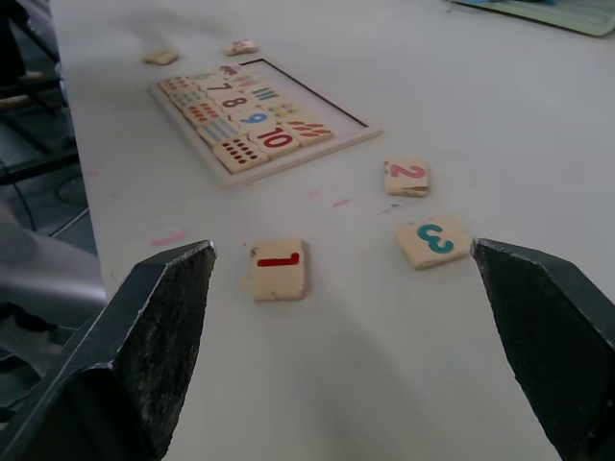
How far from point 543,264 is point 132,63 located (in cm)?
46.3

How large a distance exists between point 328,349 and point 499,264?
0.283ft

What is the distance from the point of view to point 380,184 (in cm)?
23.9

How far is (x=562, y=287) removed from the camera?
0.068m

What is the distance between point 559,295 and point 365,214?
0.499 feet

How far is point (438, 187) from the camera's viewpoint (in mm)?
234

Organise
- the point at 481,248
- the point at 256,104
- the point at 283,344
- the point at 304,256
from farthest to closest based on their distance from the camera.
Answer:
the point at 256,104 → the point at 304,256 → the point at 283,344 → the point at 481,248

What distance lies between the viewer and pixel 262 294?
0.175m

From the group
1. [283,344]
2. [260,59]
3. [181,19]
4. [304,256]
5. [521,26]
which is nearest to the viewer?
[283,344]

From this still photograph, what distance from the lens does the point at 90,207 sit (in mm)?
232

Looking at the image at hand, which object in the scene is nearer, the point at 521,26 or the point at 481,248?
the point at 481,248

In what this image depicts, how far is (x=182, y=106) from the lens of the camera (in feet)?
1.058

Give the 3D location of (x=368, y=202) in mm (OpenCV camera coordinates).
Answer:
(37, -17, 227)

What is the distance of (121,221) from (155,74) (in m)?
0.238

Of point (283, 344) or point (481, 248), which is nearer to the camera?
point (481, 248)

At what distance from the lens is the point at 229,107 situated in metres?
0.316

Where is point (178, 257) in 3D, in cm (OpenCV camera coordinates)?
(-2.7, 0.6, 7.9)

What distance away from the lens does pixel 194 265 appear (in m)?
0.087

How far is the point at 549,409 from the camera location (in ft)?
0.234

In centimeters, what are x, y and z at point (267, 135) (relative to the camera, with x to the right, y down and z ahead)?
(-2.9, -7.0, 27.8)

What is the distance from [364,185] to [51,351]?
0.455 meters

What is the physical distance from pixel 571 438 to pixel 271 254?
14.5cm

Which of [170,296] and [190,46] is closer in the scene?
[170,296]
